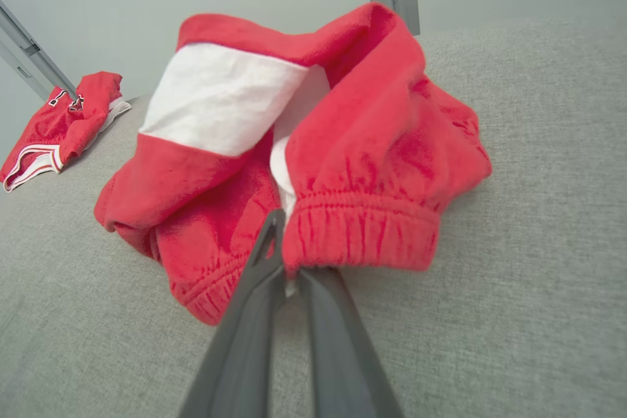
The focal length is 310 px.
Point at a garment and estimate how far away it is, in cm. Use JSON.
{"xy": [75, 124], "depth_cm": 41.9}
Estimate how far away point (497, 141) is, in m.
0.16
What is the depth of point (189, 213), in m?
0.13
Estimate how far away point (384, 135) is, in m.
0.09
